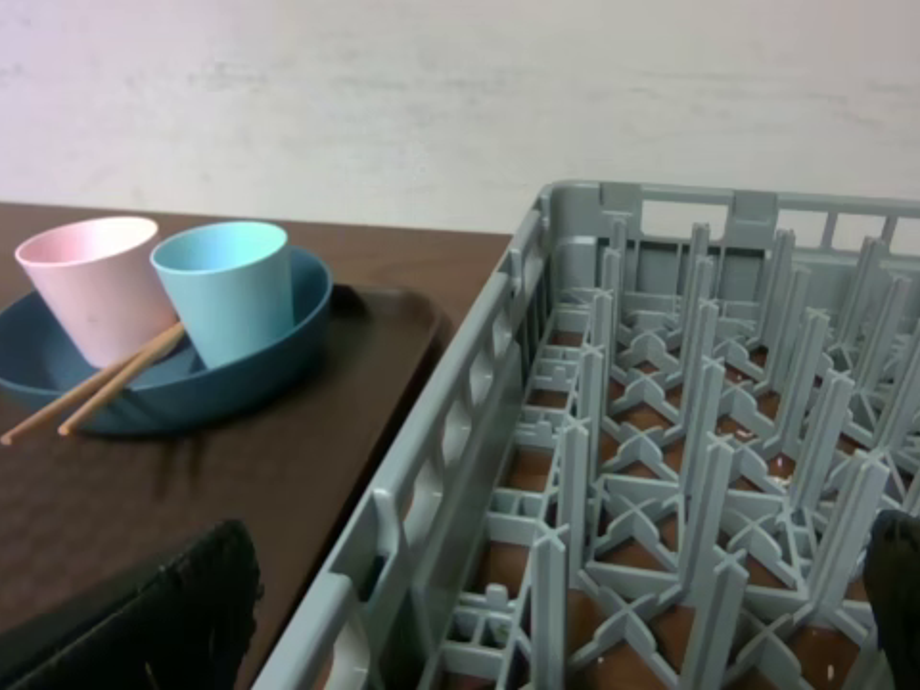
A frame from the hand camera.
<question>Taking x as the pixel column, increasing rightward, which object would argmax over x return: the pinkish-white cup @ <85, 261> or the light blue cup @ <238, 298>?</question>
<answer>the light blue cup</answer>
<question>To wedge a folded napkin into the gap between the light blue cup @ <238, 298> and the pinkish-white cup @ <85, 261>, which side of the pinkish-white cup @ <85, 261> should it go against, from the camera's view: right or left?</question>
<answer>right</answer>
<question>Measured horizontally, which side edge of the photo is a shorter distance from the blue plate @ <183, 393>: left or right?</question>
<answer>left</answer>
<question>Is the claim 'the blue plate @ <183, 393> is not on the right side of the photo' correct?</question>
<answer>yes</answer>
